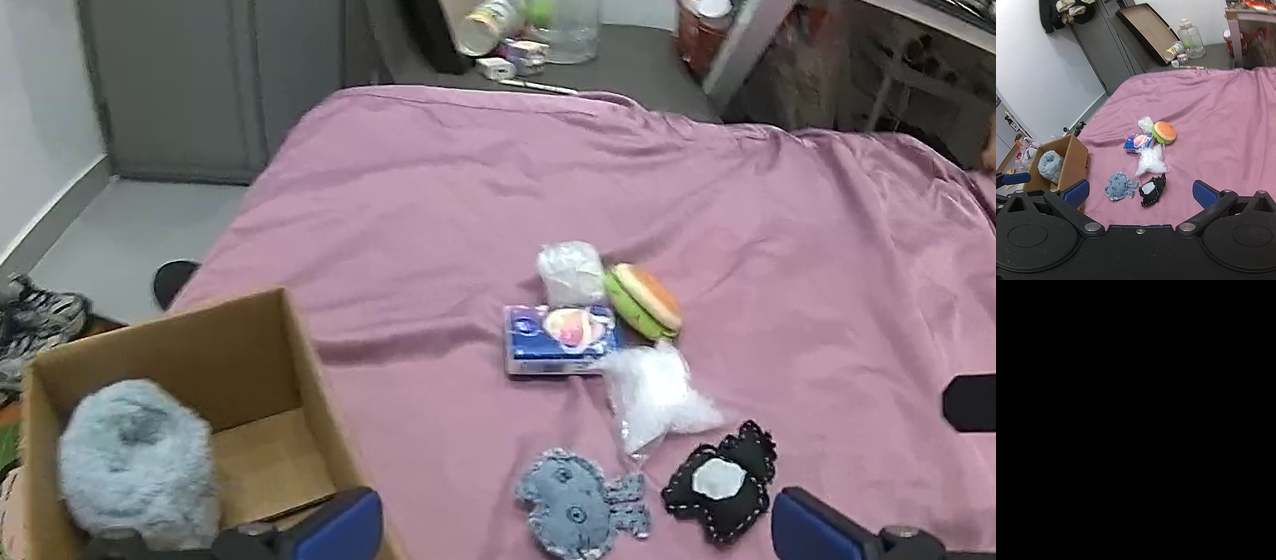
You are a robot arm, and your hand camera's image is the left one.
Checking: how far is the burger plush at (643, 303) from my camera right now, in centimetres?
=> Estimated at 42.0 cm.
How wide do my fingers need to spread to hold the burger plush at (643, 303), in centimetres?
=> 3.6 cm or so.
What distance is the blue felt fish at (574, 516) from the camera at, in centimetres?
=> Its depth is about 31.8 cm.
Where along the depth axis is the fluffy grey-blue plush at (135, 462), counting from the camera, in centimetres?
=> Roughly 23.5 cm.
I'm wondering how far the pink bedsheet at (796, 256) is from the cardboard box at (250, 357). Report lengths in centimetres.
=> Approximately 44.5 cm.
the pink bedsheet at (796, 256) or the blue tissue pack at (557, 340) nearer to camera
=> Looks like the blue tissue pack.
